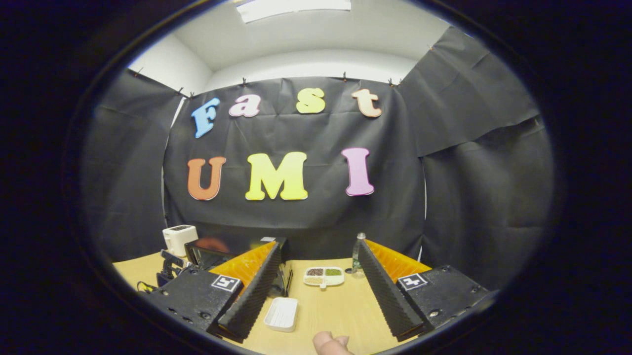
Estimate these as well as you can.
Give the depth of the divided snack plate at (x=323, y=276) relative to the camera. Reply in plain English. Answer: The estimated depth of the divided snack plate at (x=323, y=276) from the camera is 53.3 cm.
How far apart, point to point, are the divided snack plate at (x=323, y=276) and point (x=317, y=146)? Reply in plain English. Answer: The divided snack plate at (x=323, y=276) and point (x=317, y=146) are 77.9 cm apart.
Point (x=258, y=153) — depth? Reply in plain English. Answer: The image puts point (x=258, y=153) at a depth of 90.6 cm.
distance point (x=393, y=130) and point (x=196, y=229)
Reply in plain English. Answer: The actual distance between point (x=393, y=130) and point (x=196, y=229) is close to 151.8 cm.
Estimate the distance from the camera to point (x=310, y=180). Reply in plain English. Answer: By my estimate, point (x=310, y=180) is 88.8 cm from the camera.
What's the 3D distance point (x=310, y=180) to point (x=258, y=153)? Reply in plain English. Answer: distance from point (x=310, y=180) to point (x=258, y=153) is roughly 37.2 cm
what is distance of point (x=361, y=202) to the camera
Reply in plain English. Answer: The distance from the camera to point (x=361, y=202) is 86.7 cm.
